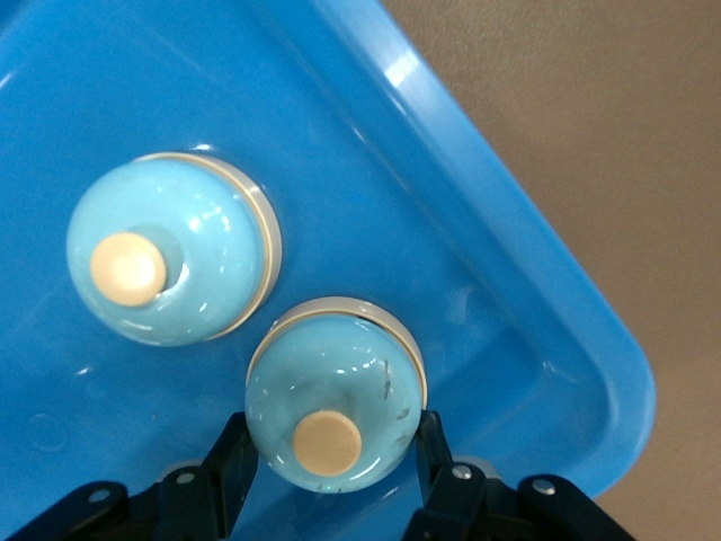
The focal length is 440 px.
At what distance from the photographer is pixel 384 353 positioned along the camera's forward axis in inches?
5.27

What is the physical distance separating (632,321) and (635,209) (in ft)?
0.141

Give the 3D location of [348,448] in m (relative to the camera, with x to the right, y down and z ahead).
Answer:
(-0.004, 0.051, 0.127)

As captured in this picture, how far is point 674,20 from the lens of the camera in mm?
143

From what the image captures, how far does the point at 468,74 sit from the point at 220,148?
9.1 cm

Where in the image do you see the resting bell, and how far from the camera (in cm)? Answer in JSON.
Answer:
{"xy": [169, 266], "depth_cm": 13.2}

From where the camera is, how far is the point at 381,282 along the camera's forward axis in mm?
166

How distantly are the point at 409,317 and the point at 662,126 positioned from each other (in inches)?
4.39

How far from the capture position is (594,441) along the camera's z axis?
0.142m

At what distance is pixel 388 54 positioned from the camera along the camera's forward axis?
11.8 cm

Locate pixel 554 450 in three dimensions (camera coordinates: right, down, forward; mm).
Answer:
(67, 62, 150)

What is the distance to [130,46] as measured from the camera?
150 millimetres

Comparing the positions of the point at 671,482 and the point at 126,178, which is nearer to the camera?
the point at 126,178

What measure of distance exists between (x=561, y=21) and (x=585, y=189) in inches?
2.24

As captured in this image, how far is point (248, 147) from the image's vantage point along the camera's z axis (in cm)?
15.7

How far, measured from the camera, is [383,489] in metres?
0.180

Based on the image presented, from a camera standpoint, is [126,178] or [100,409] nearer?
[126,178]
